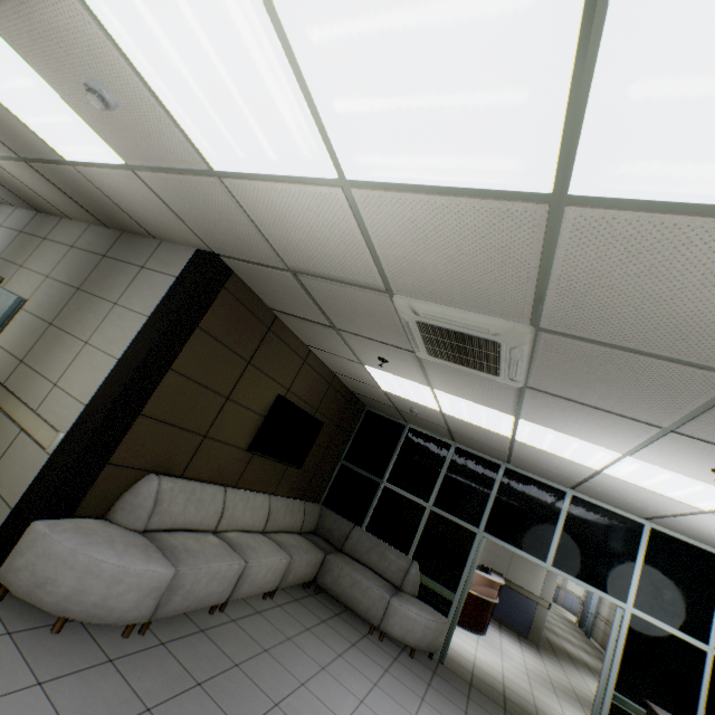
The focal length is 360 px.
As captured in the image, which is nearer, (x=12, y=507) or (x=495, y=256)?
(x=495, y=256)

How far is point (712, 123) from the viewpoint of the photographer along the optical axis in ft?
3.16

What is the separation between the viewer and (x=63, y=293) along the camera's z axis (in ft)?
13.9

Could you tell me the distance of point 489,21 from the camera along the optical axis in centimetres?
99

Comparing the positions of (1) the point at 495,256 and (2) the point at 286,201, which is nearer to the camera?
(1) the point at 495,256

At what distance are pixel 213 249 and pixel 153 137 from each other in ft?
4.30

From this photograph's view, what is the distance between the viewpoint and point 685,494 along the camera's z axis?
3.65m

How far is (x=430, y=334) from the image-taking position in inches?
112

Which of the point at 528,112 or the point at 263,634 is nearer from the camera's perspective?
the point at 528,112

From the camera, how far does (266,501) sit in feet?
17.5

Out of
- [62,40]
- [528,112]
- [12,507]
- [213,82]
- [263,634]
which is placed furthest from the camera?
[263,634]

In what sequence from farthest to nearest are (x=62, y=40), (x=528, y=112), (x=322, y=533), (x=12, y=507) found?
1. (x=322, y=533)
2. (x=12, y=507)
3. (x=62, y=40)
4. (x=528, y=112)

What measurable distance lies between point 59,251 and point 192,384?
2.90m

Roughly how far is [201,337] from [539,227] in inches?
130

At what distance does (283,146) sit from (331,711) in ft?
15.2

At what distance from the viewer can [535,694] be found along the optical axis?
6.26m

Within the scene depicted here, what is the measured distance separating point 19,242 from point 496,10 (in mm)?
6921

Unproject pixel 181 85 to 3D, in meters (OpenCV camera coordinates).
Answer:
(-0.85, -1.32, 1.73)

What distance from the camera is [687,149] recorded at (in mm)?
1040

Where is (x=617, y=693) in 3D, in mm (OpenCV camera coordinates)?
(3528, 4560, 4855)

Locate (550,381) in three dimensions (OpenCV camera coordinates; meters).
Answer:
(1.49, 0.19, 2.76)

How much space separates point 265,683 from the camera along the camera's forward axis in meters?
3.27

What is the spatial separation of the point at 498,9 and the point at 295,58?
759mm
